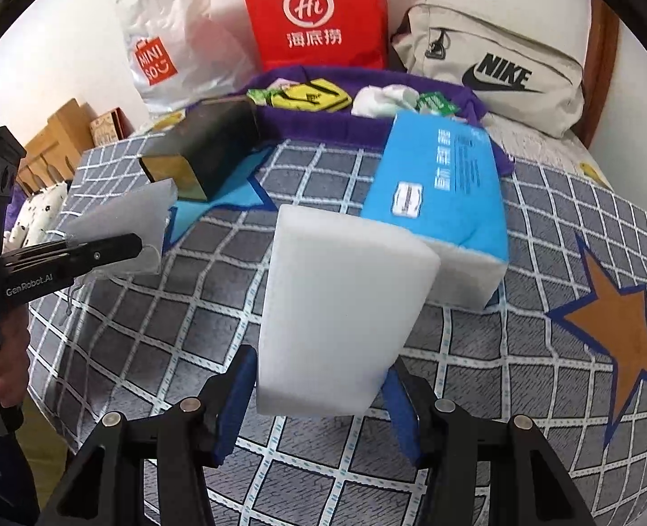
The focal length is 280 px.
Out of the point at x=322, y=156 and the point at x=272, y=355, closest to the camera is the point at x=272, y=355.
The distance of the point at x=430, y=116 from the point at x=322, y=156 is about 0.118 meters.
In this image, the depth of the point at x=187, y=317 is roughly 0.181 meters.
